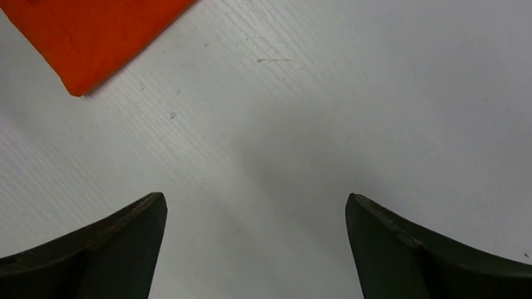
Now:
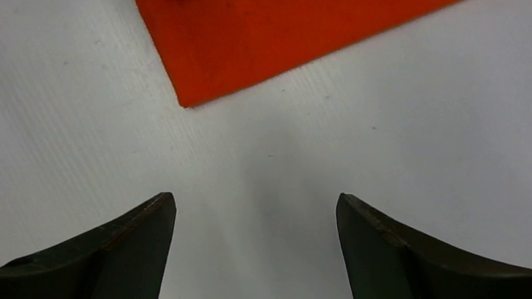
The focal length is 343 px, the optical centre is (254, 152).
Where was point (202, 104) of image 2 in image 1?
[95, 89]
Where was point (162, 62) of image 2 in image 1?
[44, 60]
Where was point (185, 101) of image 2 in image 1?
[78, 91]
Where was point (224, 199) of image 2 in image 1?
[144, 174]
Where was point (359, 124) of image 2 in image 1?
[246, 62]
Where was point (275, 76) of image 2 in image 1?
[152, 41]
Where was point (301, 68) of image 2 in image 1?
[174, 24]
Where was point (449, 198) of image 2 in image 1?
[359, 110]
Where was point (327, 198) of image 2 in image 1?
[240, 144]
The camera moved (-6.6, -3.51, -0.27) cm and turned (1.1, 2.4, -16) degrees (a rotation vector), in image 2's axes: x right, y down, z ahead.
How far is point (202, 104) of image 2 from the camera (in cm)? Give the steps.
Match in image 1: (95, 89)
Lens distortion: small
Corrected for the turn = (95, 89) rotated by (-1.1, -2.4, 16) degrees = (101, 51)
Parallax in x = 101 - 202 = -101 px
Pixels from centre = 101 - 254 = -153 px
Depth = (focal length * move right - pixels from centre * move ahead) / parallax = (343 * (-6.6) - (-153) * (-0.27)) / (-101) = (-2263.8 - 41.31) / (-101) = -2305.11 / (-101) = 22.8 cm
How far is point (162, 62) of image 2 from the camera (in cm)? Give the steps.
Match in image 1: (44, 60)
Lens distortion: small
Corrected for the turn = (44, 60) rotated by (-1.1, -2.4, 16) degrees = (59, 8)
Parallax in x = 59 - 162 = -103 px
Pixels from centre = 59 - 254 = -195 px
Depth = (focal length * move right - pixels from centre * move ahead) / parallax = (343 * (-6.6) - (-195) * (-0.27)) / (-103) = (-2263.8 - 52.65) / (-103) = -2316.45 / (-103) = 22.5 cm
